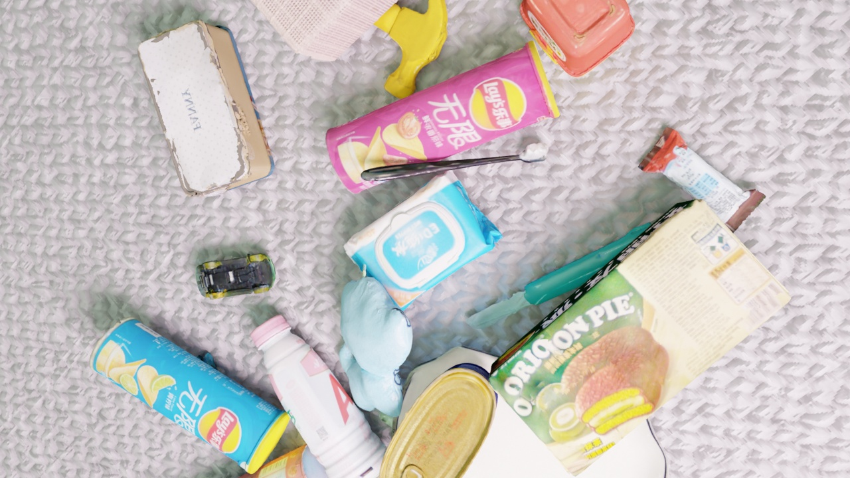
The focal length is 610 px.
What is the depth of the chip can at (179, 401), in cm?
66.1
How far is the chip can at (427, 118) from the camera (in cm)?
57.2
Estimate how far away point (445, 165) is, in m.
0.55
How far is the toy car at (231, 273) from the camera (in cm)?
66.4
